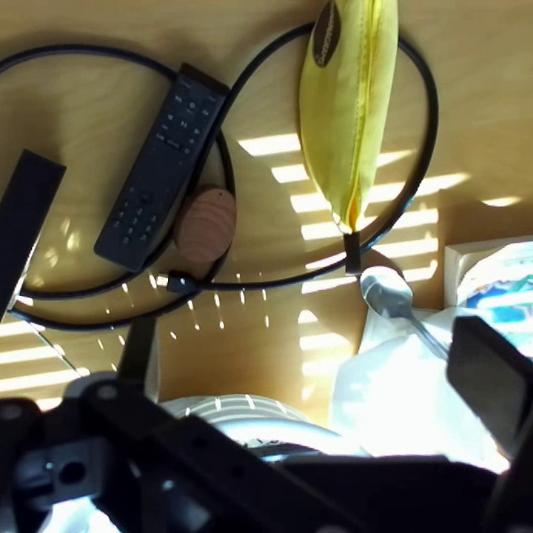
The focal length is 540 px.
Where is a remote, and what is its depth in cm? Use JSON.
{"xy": [164, 166], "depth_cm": 47.3}
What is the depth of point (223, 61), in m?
0.473
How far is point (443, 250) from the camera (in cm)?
53.4
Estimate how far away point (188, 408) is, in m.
0.488
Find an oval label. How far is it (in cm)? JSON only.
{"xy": [326, 33], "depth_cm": 45.1}
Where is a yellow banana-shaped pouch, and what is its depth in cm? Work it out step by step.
Pixel: (349, 104)
Endpoints: (297, 126), (382, 139)
Size in pixels = √((382 − 297)² + (139 − 126)²) = 86 px
Actual size ≈ 7.6 cm
Depth = focal length × actual size / size in pixels = 540 × 7.6 / 86 = 47.7 cm
